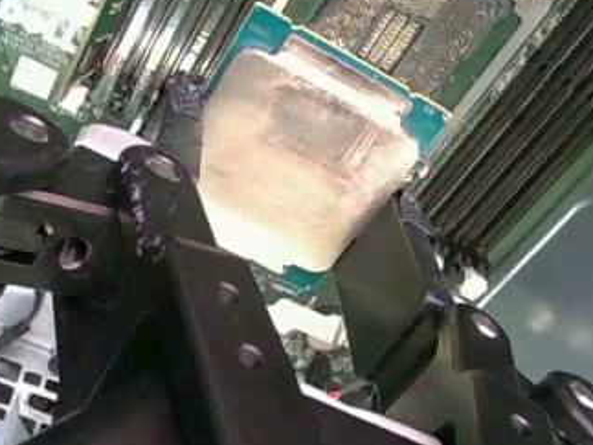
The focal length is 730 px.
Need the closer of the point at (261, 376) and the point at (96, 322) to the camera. the point at (261, 376)
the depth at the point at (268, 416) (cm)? roughly 7.2 centimetres
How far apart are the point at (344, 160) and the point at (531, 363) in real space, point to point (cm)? roughly 14.6 centimetres
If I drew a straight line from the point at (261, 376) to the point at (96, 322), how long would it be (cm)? roughly 3.7 centimetres
